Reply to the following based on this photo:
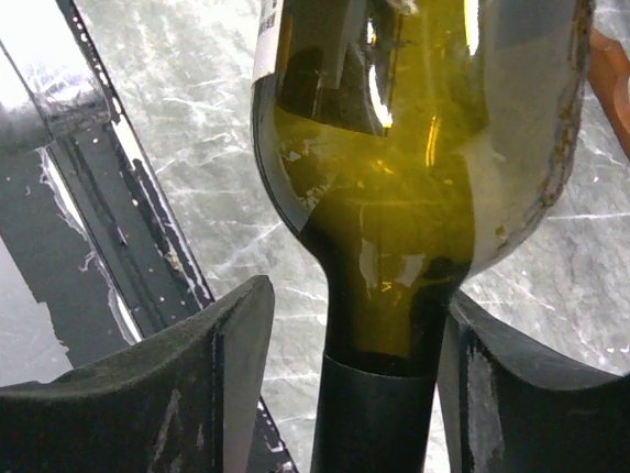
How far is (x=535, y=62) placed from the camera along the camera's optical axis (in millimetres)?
88

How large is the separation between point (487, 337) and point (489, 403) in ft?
0.07

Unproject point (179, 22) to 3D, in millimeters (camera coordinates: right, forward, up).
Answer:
(-103, 376, 165)

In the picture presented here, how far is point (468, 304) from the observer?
111 millimetres

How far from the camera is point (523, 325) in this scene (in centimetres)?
41.3

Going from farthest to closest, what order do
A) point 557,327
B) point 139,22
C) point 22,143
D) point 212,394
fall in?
point 557,327 → point 139,22 → point 212,394 → point 22,143

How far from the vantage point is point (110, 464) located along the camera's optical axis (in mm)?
64

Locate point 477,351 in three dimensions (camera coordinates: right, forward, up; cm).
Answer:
(3.0, 8.4, -2.1)

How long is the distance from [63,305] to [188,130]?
164 millimetres

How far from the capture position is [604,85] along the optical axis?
381 millimetres

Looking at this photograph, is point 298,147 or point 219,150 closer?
point 298,147

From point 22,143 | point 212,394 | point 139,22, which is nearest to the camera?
point 22,143

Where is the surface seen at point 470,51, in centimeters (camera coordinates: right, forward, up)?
(2.9, 8.5, 3.4)

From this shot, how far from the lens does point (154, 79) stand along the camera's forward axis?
37.9cm

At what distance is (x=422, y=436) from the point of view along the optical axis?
0.371ft

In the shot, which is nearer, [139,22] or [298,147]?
[298,147]

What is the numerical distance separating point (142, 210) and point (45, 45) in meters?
0.33

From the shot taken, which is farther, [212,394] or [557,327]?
[557,327]

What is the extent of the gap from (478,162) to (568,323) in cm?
39.2

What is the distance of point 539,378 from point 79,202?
15.12 inches

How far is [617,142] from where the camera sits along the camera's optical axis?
403 mm

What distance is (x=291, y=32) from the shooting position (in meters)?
0.10

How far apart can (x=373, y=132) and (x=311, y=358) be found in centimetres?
33.5
